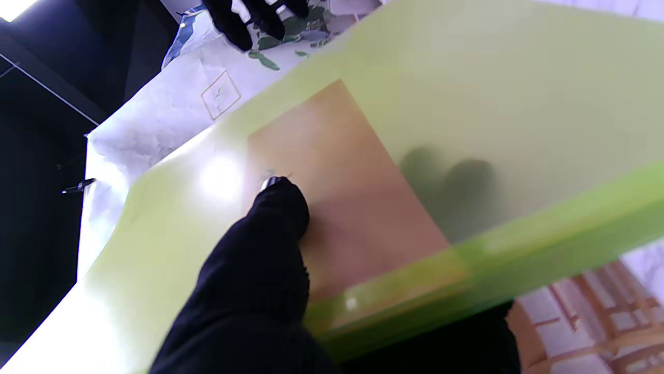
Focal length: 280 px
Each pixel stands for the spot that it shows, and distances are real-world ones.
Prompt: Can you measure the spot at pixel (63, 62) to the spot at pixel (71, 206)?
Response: approximately 1.40 m

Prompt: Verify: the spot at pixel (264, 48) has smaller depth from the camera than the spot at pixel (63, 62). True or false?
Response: true

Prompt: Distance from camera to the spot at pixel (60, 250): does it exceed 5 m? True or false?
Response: false

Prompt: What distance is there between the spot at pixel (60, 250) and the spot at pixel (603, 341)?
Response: approximately 3.30 m

